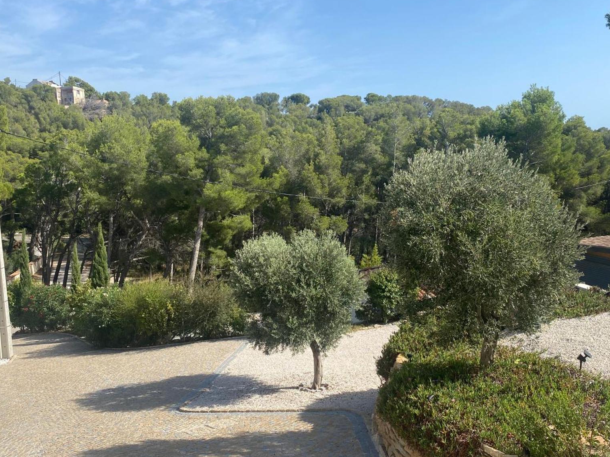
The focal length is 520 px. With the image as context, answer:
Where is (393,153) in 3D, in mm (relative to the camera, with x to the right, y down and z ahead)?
(5557, -4683, 32122)

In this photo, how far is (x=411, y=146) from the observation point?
106ft

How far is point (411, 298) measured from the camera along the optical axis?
712 cm

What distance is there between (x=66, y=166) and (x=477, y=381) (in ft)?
84.1

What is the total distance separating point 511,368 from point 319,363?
4.69m

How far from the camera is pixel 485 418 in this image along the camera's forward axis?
554 centimetres

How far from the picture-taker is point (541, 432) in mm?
4991

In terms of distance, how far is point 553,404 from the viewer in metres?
5.55

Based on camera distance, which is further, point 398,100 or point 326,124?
point 398,100

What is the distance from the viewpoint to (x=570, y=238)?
6419 mm

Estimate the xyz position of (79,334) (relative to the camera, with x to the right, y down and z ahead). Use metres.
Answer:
(-8.43, 3.98, 20.30)

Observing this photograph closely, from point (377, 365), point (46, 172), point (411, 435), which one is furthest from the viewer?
point (46, 172)

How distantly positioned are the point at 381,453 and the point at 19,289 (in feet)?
65.7

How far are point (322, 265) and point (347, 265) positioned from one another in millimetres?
539

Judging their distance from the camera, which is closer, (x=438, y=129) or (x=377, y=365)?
(x=377, y=365)

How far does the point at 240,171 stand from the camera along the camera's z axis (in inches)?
975

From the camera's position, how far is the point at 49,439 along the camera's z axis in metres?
9.29

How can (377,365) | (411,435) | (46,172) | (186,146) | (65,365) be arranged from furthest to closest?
(46,172) > (186,146) > (65,365) > (377,365) > (411,435)

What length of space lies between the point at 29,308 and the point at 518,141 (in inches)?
924

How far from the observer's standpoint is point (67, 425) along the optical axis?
32.8 feet

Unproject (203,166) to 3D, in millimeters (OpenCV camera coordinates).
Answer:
(-4680, -2919, 24503)

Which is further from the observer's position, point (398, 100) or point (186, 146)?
point (398, 100)

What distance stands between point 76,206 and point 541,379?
26.9 m
